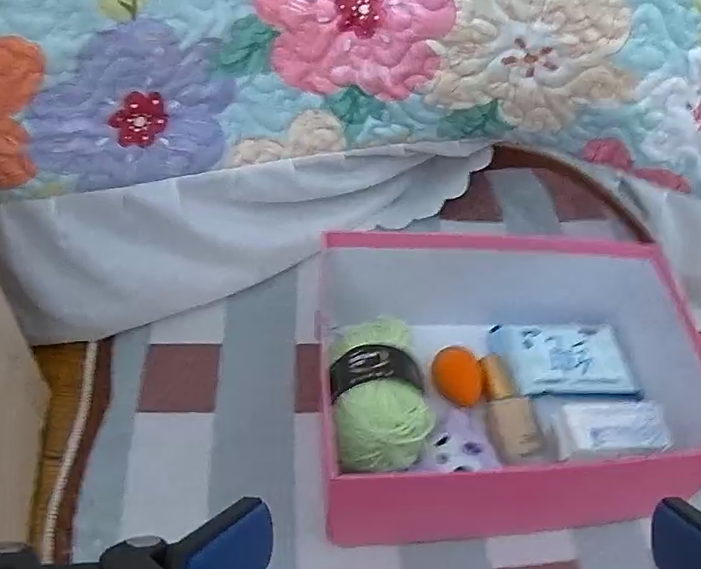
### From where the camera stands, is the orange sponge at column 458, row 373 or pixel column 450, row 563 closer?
Pixel column 450, row 563.

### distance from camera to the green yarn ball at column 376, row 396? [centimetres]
Around 40.1 centimetres.

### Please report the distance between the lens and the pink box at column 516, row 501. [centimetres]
37.0 centimetres.

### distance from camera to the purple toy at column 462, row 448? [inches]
Somewhere near 16.9 inches.

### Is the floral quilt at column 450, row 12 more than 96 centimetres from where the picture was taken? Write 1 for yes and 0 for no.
0

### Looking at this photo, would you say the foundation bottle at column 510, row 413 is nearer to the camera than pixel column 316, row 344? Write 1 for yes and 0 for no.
1

